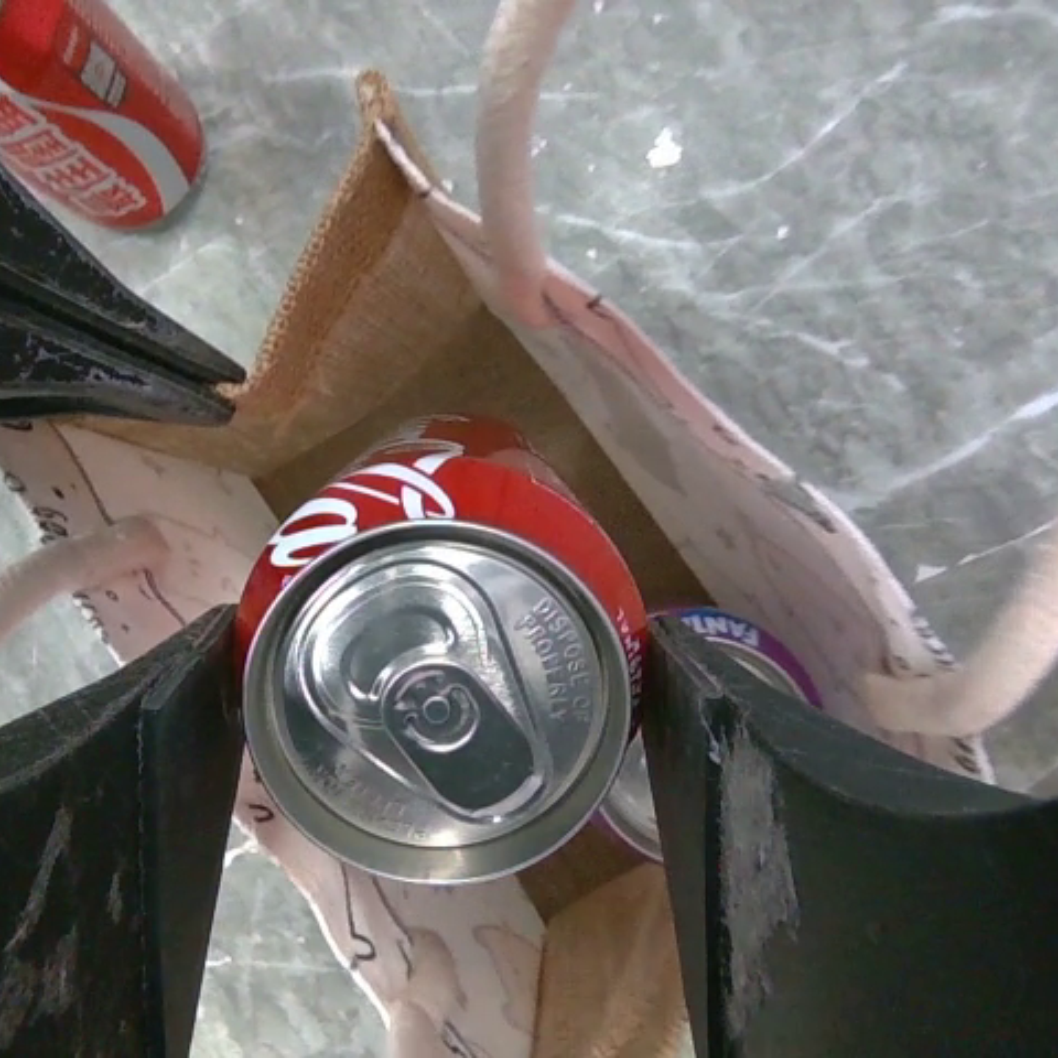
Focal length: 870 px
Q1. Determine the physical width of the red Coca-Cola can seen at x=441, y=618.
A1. In reality, the red Coca-Cola can seen at x=441, y=618 is 2.4 inches wide.

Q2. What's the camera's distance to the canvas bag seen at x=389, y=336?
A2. The distance between the lens and the canvas bag seen at x=389, y=336 is 9.2 inches.

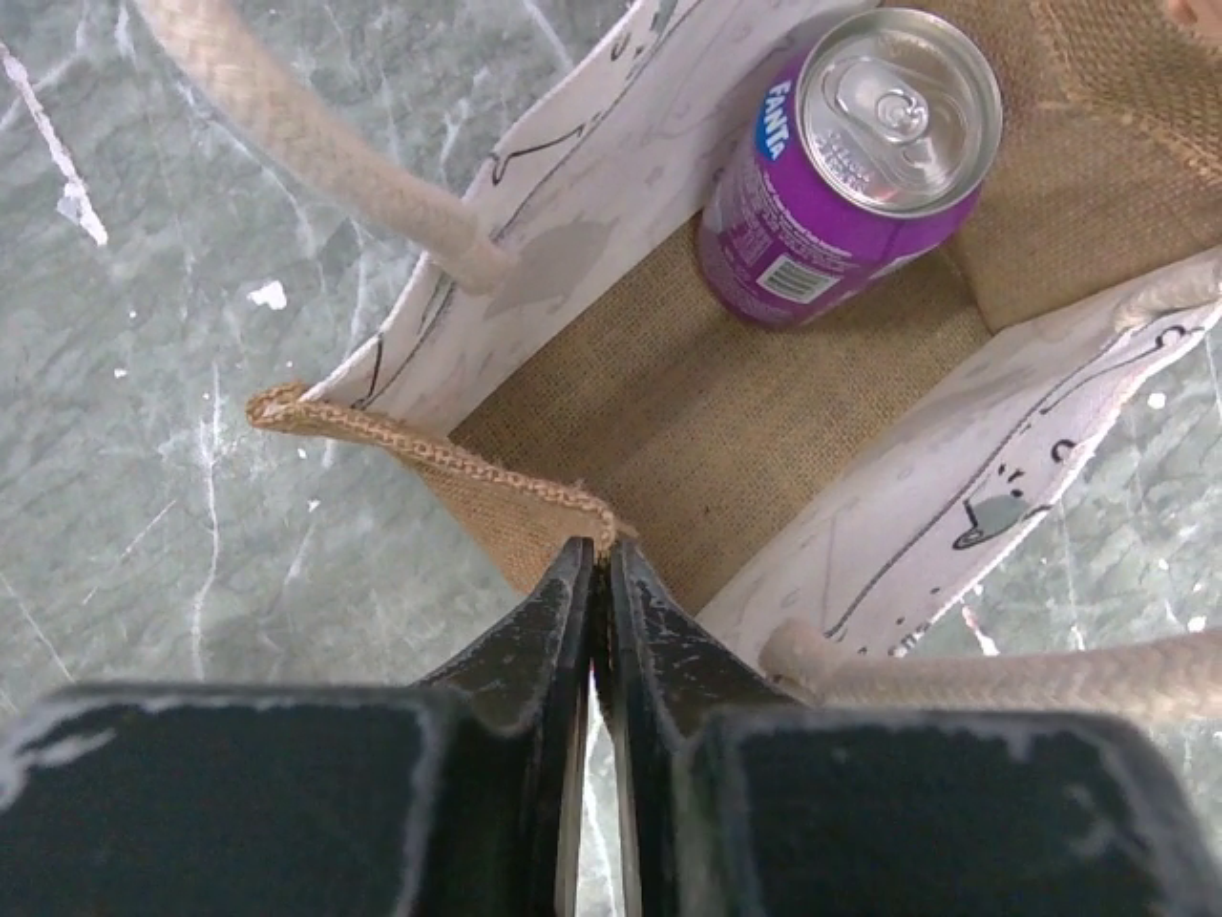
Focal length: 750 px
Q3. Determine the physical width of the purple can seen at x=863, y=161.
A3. In reality, the purple can seen at x=863, y=161 is 2.3 inches wide.

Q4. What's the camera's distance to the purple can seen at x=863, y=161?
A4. The distance between the lens and the purple can seen at x=863, y=161 is 7.3 inches.

